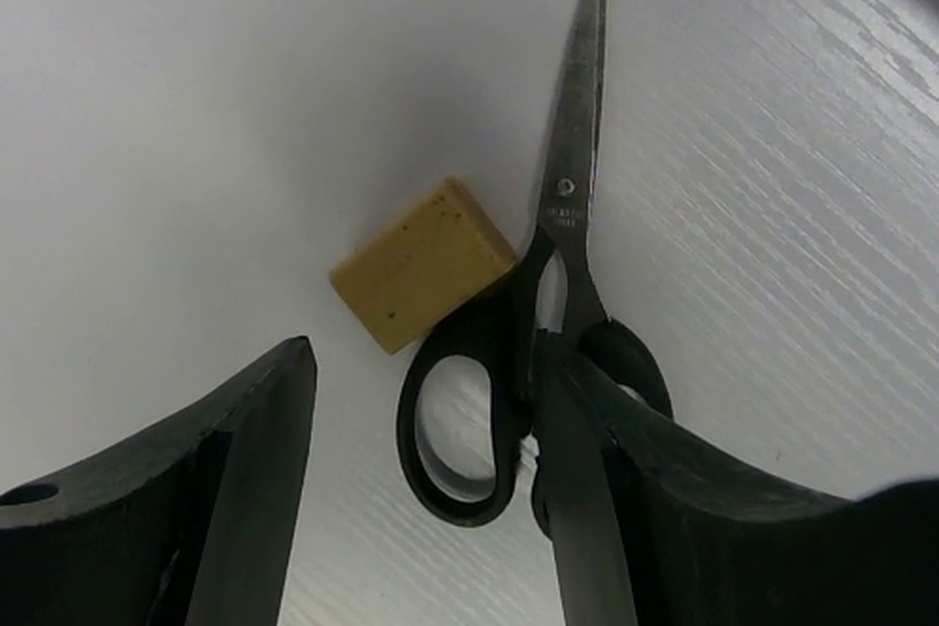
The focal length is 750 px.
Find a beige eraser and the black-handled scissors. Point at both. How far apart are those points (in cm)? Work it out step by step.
Beige eraser: at (423, 266), depth ≈ 14.9 cm
Black-handled scissors: at (513, 344), depth ≈ 15.2 cm
Offset across the image ≈ 2.4 cm
Depth offset = 15.2 - 14.9 = 0.3 cm
Straight-line distance = √(offset across the image² + depth offset²) = √(2.4² + 0.3²) = 2.4 cm
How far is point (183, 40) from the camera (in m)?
0.16
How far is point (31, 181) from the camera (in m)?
0.18
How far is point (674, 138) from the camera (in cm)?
13.7
